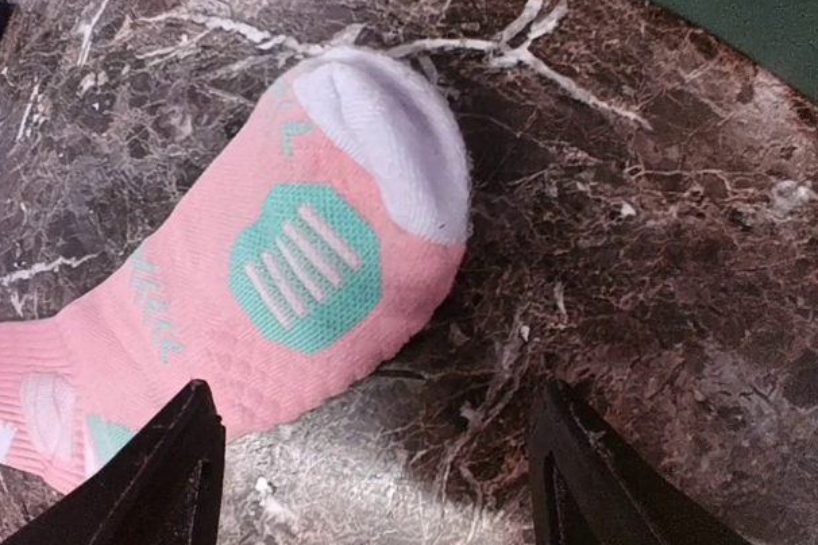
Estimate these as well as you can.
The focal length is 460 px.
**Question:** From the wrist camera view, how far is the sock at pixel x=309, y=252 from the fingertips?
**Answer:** 56 mm

